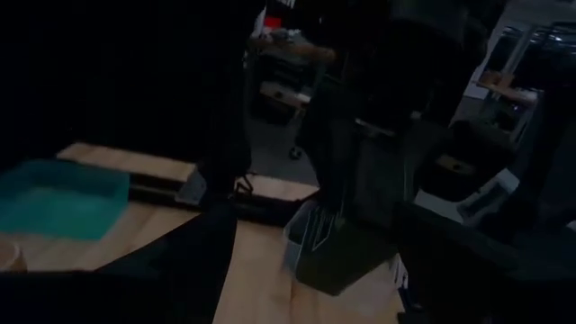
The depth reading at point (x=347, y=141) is 17.3 centimetres.
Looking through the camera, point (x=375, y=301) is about 48.8 centimetres away.
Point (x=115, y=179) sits 56.9 centimetres from the camera.
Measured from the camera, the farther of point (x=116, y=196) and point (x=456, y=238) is point (x=116, y=196).
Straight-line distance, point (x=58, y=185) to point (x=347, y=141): 63.1 centimetres.
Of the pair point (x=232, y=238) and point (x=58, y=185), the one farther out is point (x=58, y=185).
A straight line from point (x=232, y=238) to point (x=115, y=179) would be 56.5 centimetres long.
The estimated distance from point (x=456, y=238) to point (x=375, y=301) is 47.6 centimetres.
